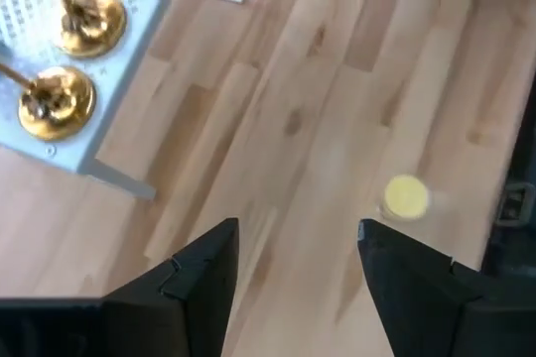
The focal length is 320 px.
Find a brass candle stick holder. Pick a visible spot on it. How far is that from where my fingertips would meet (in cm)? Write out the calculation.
Where the fingertips would meet: at (299, 237), depth ≈ 11.0 cm
Brass candle stick holder: at (93, 18), depth ≈ 27.2 cm
Forward = object depth - fingertip depth = 27.2 - 11.0 = 16.2 cm
Right of the fingertips ≈ -16.0 cm
Down from the fingertips ≈ -15.8 cm
Straight-line distance = √(forward² + right² + down²) = √(16.2² + (-16.0)² + (-15.8)²) = 27.7 cm
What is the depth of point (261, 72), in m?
0.432
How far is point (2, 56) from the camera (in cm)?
28.2
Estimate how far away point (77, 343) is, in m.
0.036
